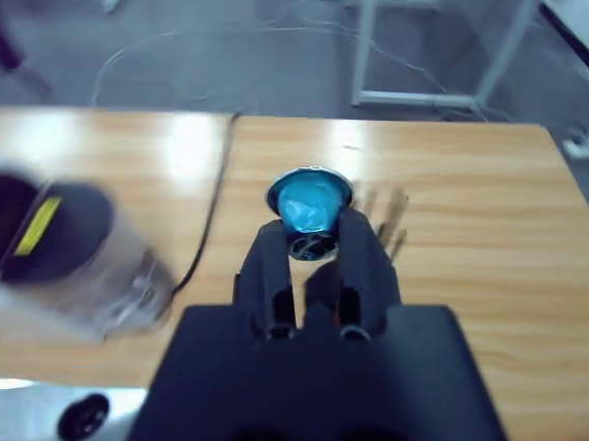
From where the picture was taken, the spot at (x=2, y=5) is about 268.8 cm away.
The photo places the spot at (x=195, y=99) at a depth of 189.8 cm.
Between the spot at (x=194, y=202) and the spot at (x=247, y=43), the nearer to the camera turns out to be the spot at (x=194, y=202).
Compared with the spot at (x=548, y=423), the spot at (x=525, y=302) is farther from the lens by 7.7 cm.
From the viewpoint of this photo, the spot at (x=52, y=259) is 23.9 cm away.
